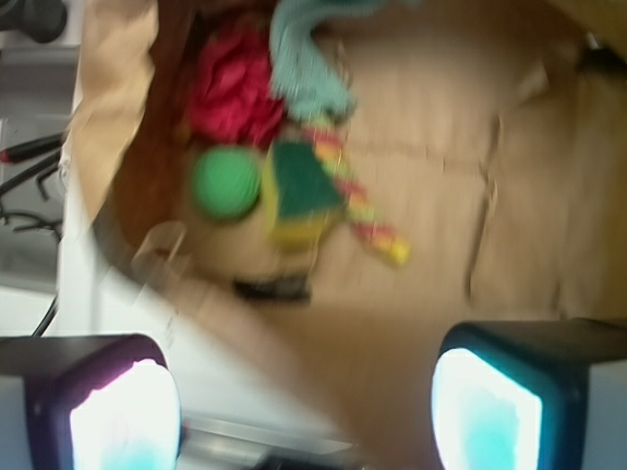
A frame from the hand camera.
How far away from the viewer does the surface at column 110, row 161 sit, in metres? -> 0.114 m.
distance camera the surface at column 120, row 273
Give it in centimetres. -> 12.4 cm.
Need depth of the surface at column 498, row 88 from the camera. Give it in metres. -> 0.233 m.
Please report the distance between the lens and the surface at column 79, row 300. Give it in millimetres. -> 237 mm.
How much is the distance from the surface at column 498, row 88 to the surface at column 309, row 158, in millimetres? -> 138 mm.
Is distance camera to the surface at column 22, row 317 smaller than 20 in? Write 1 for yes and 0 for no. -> 1
